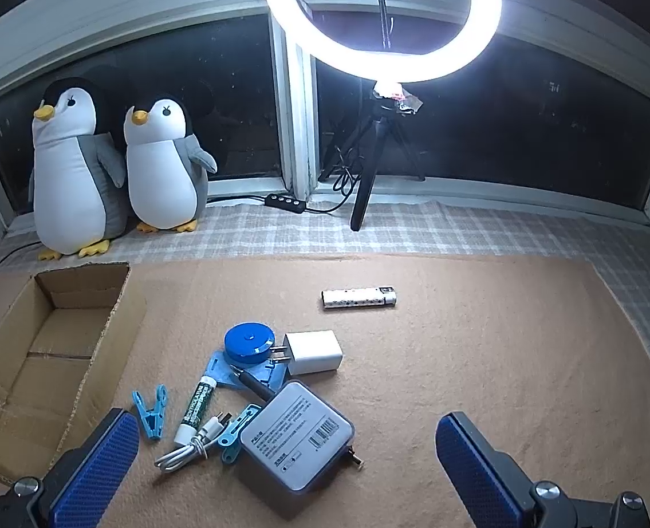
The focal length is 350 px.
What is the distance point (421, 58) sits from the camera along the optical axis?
14.33 inches

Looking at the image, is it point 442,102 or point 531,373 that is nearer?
point 531,373

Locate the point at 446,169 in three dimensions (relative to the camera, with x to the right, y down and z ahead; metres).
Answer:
(0.222, -0.176, 0.603)

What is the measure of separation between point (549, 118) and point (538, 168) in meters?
0.106

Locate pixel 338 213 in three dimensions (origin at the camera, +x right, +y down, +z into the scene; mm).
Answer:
(21, -78, 547)

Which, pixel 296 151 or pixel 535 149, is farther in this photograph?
pixel 535 149

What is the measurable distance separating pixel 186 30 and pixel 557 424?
0.691 meters

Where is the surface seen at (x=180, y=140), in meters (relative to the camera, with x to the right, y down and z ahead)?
(-0.198, -0.181, 0.451)

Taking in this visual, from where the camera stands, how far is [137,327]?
34.7 cm

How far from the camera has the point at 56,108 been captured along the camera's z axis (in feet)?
1.245

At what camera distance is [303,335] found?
1.040 ft

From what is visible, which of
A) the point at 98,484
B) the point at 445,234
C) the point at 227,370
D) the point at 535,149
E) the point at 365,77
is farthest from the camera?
the point at 535,149

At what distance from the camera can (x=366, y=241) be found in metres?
0.489

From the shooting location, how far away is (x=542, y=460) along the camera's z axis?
0.237m

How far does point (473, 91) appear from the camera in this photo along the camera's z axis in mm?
510

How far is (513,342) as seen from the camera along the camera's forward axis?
0.345 m

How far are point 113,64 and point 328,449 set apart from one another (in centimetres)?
62.2

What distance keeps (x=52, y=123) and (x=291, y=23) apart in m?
0.369

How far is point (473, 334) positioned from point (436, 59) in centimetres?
32.0

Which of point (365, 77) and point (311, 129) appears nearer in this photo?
point (365, 77)

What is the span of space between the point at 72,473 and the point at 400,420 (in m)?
0.267

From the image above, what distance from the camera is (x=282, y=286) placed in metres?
0.413

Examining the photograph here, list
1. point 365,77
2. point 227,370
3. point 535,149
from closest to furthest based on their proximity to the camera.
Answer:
point 227,370 → point 365,77 → point 535,149
